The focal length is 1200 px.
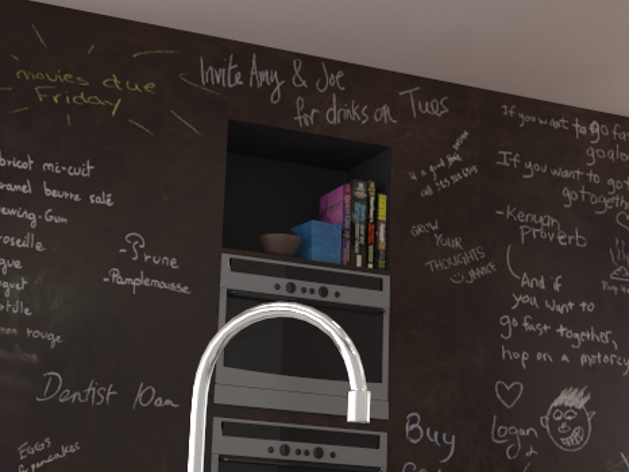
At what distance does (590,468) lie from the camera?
410 cm

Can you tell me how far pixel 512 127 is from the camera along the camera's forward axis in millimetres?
4258

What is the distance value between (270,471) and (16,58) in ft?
4.78

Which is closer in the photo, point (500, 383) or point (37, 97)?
point (37, 97)

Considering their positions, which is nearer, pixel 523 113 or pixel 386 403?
pixel 386 403

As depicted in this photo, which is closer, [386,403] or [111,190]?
[111,190]

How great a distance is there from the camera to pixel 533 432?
403cm

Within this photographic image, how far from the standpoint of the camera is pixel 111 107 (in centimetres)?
363

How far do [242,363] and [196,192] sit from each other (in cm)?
55

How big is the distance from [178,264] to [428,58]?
1.09 meters

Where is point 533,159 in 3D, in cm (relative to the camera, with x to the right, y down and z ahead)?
(75, -26, 427)

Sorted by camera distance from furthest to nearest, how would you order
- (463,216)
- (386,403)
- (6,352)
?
(463,216), (386,403), (6,352)

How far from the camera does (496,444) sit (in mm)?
3963

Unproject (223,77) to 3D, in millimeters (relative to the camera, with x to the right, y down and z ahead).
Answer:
(-291, -506, 3817)

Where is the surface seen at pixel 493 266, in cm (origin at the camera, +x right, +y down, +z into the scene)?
(59, 10, 410)

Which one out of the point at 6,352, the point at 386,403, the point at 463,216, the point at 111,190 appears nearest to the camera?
the point at 6,352

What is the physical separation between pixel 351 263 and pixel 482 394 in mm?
608

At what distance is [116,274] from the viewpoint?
3.52m

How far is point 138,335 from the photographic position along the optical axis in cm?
351

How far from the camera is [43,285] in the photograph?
3.42 meters

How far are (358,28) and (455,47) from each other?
0.34 metres

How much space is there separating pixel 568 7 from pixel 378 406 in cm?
133

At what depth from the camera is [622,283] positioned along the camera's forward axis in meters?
4.32
